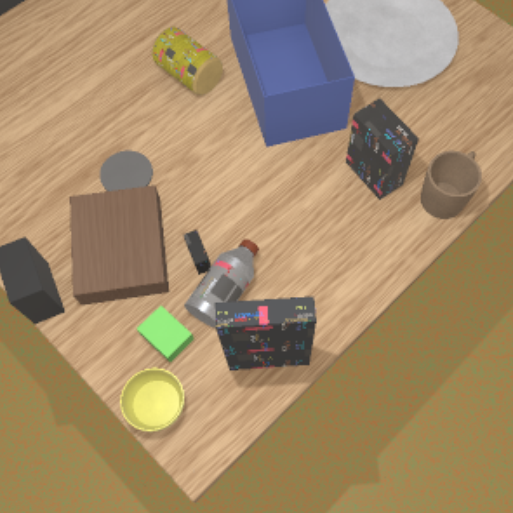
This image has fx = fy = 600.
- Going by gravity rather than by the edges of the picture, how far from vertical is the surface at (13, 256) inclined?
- 90 deg.
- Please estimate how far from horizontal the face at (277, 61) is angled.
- 0 deg.
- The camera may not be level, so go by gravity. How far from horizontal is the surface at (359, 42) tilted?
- 1 deg.
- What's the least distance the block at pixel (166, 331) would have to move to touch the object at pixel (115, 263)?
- 30 mm.
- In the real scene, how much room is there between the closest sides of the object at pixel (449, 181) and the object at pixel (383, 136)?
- 29 mm.
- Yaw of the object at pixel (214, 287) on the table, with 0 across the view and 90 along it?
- 58 deg.
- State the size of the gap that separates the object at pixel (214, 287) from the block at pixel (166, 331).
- 22 mm.
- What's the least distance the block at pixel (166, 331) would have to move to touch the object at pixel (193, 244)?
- 79 mm.
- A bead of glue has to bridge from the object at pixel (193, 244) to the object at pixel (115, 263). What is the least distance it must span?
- 35 mm.
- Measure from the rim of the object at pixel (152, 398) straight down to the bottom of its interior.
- 31 mm.
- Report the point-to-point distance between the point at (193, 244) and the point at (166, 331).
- 142 mm.
